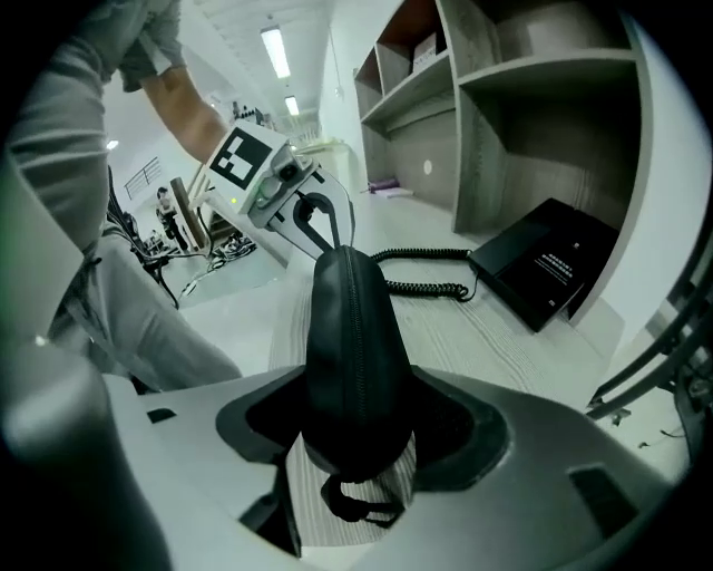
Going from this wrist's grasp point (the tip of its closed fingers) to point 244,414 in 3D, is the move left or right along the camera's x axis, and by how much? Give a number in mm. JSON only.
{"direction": "left", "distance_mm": 35}

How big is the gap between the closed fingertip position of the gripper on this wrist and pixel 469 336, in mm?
113

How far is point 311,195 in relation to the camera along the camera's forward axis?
0.171 meters

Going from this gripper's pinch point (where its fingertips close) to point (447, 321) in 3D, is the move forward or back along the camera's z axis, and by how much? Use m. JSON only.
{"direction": "forward", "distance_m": 0.046}

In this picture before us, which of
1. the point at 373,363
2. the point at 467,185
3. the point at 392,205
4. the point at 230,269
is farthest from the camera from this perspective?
the point at 230,269

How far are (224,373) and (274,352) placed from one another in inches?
15.16

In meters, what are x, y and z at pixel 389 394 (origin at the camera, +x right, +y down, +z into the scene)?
(0.018, 0.062, 0.086)

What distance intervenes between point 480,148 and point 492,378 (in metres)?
0.347

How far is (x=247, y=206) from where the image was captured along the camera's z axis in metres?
0.157

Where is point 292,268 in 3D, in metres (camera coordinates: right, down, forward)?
(-0.114, -0.029, 0.279)

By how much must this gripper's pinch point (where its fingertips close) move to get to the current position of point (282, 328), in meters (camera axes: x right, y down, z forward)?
(-0.077, -0.005, 0.067)

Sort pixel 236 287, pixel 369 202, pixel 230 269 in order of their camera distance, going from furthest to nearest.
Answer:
pixel 230 269
pixel 236 287
pixel 369 202

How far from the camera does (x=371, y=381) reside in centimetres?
8.7

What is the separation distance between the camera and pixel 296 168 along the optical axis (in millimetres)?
146

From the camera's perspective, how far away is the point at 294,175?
151 millimetres

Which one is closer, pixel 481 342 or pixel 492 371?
pixel 492 371

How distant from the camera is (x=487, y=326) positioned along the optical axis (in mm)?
138

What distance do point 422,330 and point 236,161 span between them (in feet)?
0.806

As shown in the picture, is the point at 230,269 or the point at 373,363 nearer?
the point at 373,363

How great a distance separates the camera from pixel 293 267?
280mm

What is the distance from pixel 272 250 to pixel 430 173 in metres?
0.546

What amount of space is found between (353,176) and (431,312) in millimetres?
1664

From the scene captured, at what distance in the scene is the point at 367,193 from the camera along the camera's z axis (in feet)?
2.486

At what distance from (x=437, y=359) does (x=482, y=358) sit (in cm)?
4.1

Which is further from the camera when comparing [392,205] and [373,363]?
[392,205]

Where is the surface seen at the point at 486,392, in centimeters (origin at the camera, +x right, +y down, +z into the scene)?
(5.6, 4.7, 5.6)

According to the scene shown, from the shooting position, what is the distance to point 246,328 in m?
0.940
